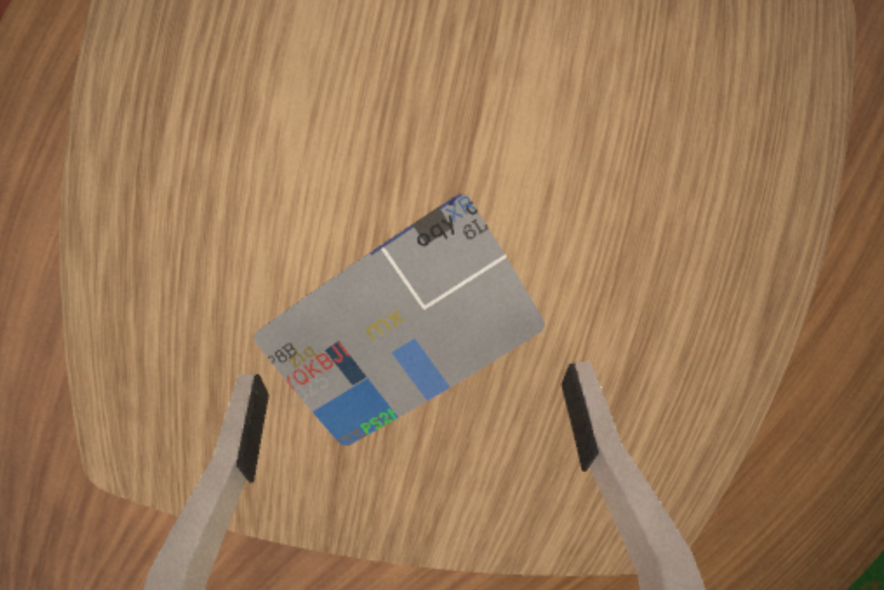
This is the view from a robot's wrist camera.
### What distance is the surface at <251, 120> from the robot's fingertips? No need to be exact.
approx. 10 centimeters

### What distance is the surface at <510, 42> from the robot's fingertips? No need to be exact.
approx. 11 centimeters

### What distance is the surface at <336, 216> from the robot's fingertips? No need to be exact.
approx. 6 centimeters

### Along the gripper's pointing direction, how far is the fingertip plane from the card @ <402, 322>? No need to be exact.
approx. 2 centimeters

